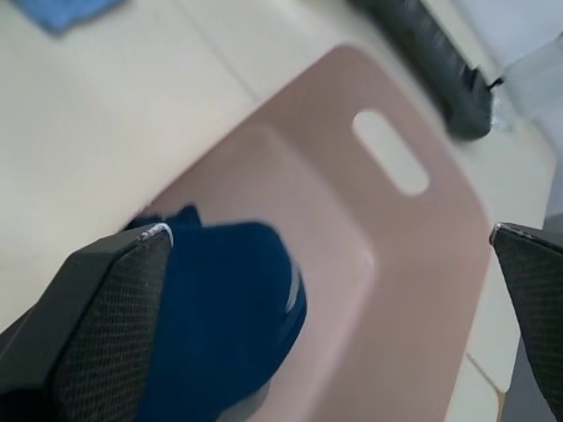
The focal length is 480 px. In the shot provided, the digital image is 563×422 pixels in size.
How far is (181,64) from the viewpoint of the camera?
1.014 feet

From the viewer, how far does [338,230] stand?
342mm

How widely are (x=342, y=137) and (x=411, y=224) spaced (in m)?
0.078

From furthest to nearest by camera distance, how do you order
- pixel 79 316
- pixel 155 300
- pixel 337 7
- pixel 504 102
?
pixel 504 102
pixel 337 7
pixel 155 300
pixel 79 316

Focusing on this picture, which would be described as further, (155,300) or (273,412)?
(273,412)

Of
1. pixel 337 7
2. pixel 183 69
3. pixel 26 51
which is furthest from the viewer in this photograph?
pixel 337 7

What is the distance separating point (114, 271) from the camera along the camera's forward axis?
0.243 feet

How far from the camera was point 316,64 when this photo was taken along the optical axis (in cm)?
25.7

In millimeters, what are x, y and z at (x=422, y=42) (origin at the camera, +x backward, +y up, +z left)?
(-460, 166, -139)

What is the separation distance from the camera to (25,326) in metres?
0.063

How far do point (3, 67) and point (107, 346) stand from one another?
0.735ft

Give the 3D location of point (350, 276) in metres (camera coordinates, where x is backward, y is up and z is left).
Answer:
(-0.337, -0.045, -0.049)

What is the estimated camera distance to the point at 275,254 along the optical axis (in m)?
0.214

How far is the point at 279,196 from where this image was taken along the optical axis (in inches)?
12.64

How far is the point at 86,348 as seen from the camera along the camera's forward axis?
64mm

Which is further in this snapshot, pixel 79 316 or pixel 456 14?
pixel 456 14

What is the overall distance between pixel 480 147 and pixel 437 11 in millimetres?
178

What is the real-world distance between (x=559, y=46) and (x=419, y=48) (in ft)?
0.580

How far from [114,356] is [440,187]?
27.2 cm

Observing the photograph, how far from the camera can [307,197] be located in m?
0.336

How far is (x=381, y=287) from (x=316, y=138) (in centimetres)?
11.4

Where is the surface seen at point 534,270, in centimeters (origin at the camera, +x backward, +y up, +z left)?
(-8.6, -1.1, -4.6)

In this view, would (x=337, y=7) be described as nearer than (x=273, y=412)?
No
